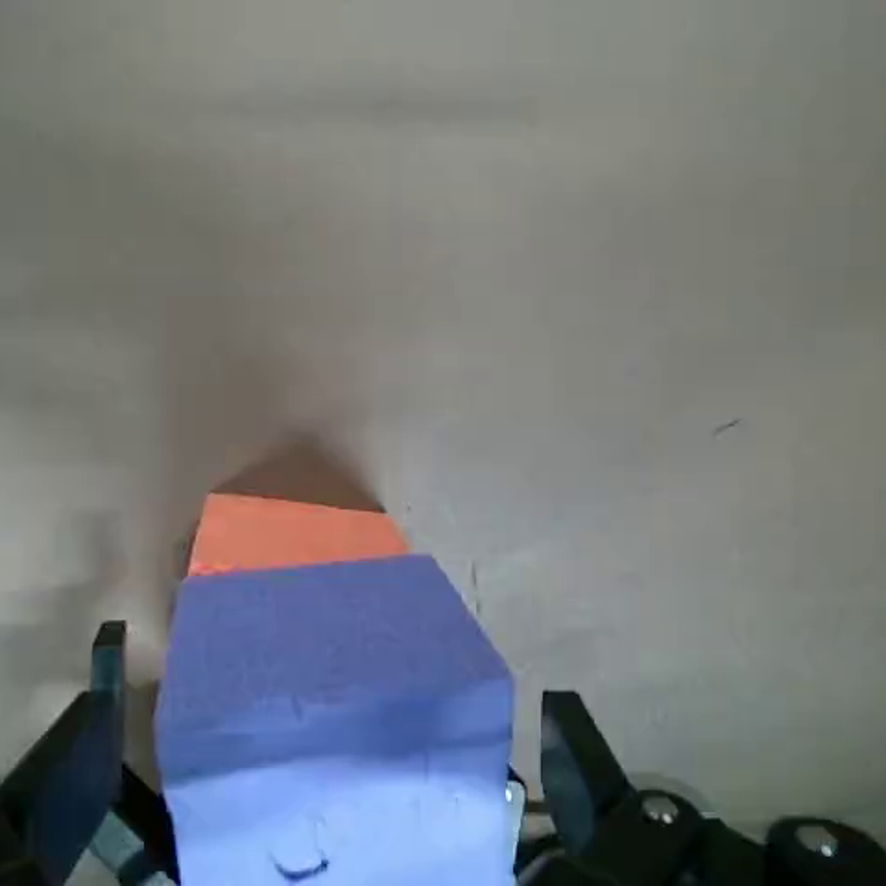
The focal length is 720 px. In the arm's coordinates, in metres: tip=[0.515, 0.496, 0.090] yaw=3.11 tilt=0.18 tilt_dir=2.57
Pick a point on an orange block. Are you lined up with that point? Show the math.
Orange block: at (244, 534)
Going straight down, the gripper lands at: (336, 696)
Gap right in the image ≈ -0.020 m
Gap up in the image ≈ 0.022 m
Image right, in the arm's axes = (cos(yaw), sin(yaw)) = (cos(3.11), sin(3.11)) = (-1.000, 0.032)
Image up, in the arm's axes = (-sin(yaw), cos(yaw)) = (-0.032, -1.000)
Move = gap right × image right + gap up × image up = -0.020 × (-1.000, 0.032) + 0.022 × (-0.032, -1.000) = (0.019, -0.023) m
Target = tip + move = (0.515, 0.496) + (0.019, -0.023) = (0.534, 0.473) m
Length of the move = √(0.019² + (-0.023)²) = 0.030 m
Lined up (within 0.02 m)? 0.030 ≥ 0.02, so no
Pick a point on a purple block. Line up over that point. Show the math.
Purple block: at (333, 715)
Going straight down, the gripper lands at: (336, 696)
Gap right in the image ≈ -0.005 m
Gap up in the image ≈ 0.022 m, ignoring height (the point only appears below the landing spot because of the viewpoint)
Image right, in the arm's axes = (cos(yaw), sin(yaw)) = (cos(3.11), sin(3.11)) = (-1.000, 0.032)
Image up, in the arm's axes = (-sin(yaw), cos(yaw)) = (-0.032, -1.000)
Move = gap right × image right + gap up × image up = -0.005 × (-1.000, 0.032) + 0.022 × (-0.032, -1.000) = (0.004, -0.022) m
Target = tip + move = (0.515, 0.496) + (0.004, -0.022) = (0.519, 0.474) m
Length of the move = √(0.004² + (-0.022)²) = 0.022 m
Lined up already (within 0.02 m)? 0.022 ≥ 0.02, so no
